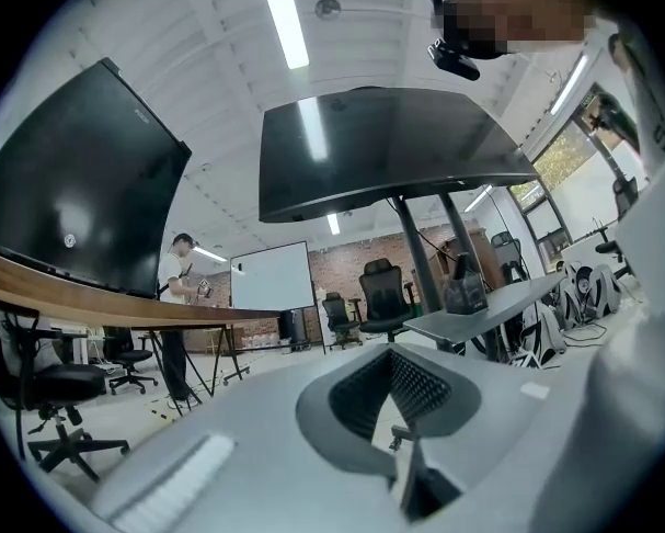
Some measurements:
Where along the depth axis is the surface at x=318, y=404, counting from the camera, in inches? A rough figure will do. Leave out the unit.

2

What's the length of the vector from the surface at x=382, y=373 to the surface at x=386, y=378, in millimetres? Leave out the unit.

6

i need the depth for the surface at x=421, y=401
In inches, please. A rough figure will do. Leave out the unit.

2

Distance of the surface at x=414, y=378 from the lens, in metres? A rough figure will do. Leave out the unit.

0.06

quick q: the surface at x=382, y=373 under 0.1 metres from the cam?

Yep

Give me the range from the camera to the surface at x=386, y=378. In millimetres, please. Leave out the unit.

75

